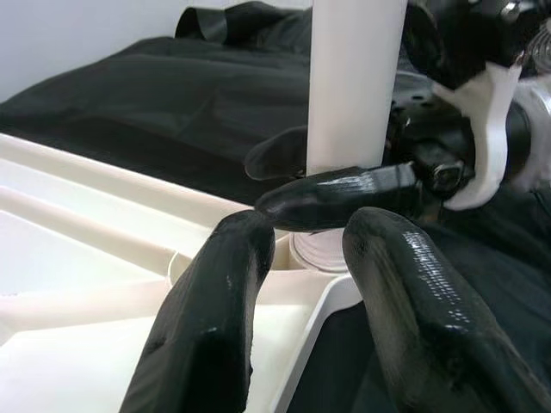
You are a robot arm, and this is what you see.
(1) Camera-to-socket collar seen at (321, 250) range?
1) 9.2 centimetres
2) 18.2 centimetres
Solution: 2)
(2) What depth would a depth sensor at the camera report for the spot at pixel (460, 72)?
1) 3.1 centimetres
2) 5.2 centimetres
3) 8.9 centimetres
4) 15.0 centimetres
Solution: 4)
(3) what is distance between the spot at pixel (61, 304) and the spot at pixel (516, 235)
1) 14.5 centimetres
2) 28.8 centimetres
Solution: 2)
(4) From this vantage point, how far off is the spot at pixel (246, 164)?
1) 13.1 centimetres
2) 21.7 centimetres
3) 7.9 centimetres
Solution: 2)
(5) How far away does the spot at pixel (198, 136) sit from the point where this was shot?
1) 16.9 centimetres
2) 4.0 centimetres
3) 34.8 centimetres
4) 8.2 centimetres
Solution: 3)
